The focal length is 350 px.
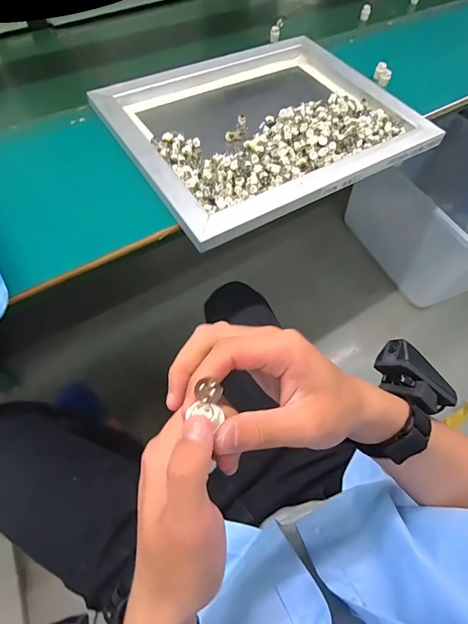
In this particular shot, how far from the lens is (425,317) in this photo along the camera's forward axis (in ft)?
4.422

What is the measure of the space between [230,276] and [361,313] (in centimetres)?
52.1

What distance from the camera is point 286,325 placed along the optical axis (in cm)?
130.5

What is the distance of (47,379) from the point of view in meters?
1.126

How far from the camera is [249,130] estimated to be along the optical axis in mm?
637

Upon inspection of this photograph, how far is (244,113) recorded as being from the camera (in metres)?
0.680

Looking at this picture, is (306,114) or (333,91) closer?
(306,114)

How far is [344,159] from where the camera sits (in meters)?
0.605

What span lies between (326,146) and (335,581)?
1.976ft

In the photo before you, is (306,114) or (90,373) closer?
(306,114)

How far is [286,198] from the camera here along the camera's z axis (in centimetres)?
53.9

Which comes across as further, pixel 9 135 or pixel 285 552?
pixel 9 135

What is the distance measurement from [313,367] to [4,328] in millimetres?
1095

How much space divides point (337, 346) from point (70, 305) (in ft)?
3.114

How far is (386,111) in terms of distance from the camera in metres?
0.678

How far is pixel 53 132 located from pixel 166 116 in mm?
208

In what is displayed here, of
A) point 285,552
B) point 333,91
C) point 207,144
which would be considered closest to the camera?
point 285,552

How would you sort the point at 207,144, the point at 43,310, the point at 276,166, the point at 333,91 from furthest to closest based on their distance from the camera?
the point at 43,310 → the point at 333,91 → the point at 207,144 → the point at 276,166

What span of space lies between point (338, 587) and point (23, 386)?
114.4 centimetres

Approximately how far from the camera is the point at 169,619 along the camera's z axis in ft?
0.603

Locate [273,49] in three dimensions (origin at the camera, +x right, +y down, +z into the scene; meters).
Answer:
(0.090, -0.595, 0.788)

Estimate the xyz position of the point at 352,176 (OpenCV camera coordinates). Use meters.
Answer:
(0.199, -0.226, 0.581)

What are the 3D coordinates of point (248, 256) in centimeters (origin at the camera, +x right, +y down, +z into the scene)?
(5.2, -20.5, 127.2)
